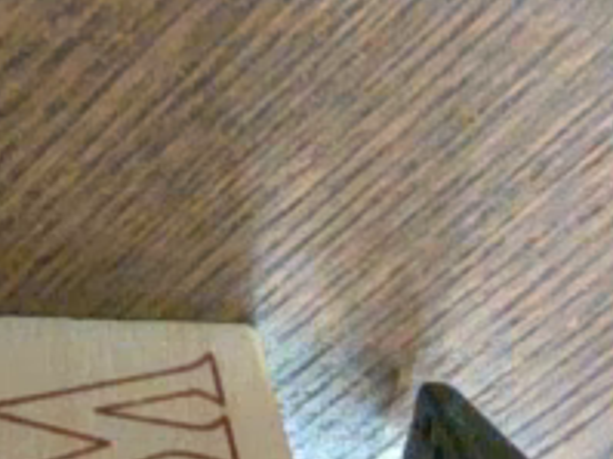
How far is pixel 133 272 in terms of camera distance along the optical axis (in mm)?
90

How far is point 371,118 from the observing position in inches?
3.37

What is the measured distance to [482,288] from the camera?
0.10 m

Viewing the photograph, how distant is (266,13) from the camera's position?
3.06 inches

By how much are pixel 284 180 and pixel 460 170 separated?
0.02 m

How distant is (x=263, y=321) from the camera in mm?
97

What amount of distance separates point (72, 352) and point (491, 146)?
0.04 m

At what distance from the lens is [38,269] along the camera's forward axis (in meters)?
0.09

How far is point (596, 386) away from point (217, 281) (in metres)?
0.04

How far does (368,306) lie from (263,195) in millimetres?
17

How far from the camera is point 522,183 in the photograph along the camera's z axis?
9.3cm

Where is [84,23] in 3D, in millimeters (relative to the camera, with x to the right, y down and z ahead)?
(-17, -16, 75)

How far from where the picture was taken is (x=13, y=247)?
0.09m

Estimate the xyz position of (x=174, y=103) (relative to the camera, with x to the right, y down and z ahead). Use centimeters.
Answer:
(-1.1, -1.0, 8.1)

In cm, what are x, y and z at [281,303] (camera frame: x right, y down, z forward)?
(-0.3, 0.7, 9.6)

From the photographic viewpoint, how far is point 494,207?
94 millimetres

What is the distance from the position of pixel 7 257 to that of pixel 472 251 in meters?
0.04
